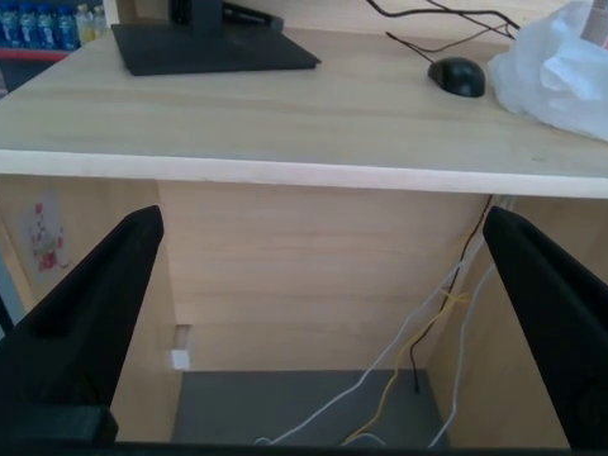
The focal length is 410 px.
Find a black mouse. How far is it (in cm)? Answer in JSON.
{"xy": [455, 71], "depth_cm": 48.7}
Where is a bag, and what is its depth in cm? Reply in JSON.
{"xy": [565, 82], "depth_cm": 36.0}
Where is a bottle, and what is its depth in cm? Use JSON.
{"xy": [31, 36], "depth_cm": 147.7}
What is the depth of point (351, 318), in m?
1.127
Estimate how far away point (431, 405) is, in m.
1.185
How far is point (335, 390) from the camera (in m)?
1.192
